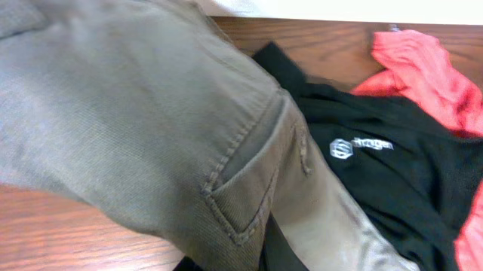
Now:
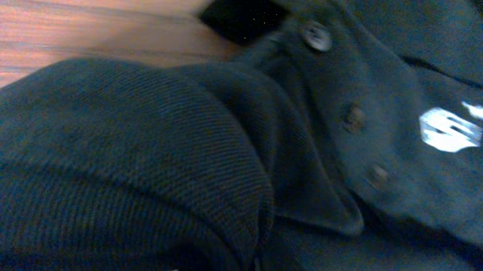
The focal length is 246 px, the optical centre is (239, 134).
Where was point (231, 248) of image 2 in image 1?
on the gripper
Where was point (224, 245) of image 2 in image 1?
on the gripper
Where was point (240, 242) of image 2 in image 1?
on the gripper
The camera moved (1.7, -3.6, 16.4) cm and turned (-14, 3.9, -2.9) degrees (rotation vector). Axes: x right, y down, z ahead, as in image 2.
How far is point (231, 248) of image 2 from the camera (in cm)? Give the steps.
Match in image 1: it moves with the camera, so can't triangulate
Estimated depth: about 6.3 cm
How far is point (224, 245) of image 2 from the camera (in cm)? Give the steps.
Match in image 1: it moves with the camera, so can't triangulate
Estimated depth: about 6.3 cm
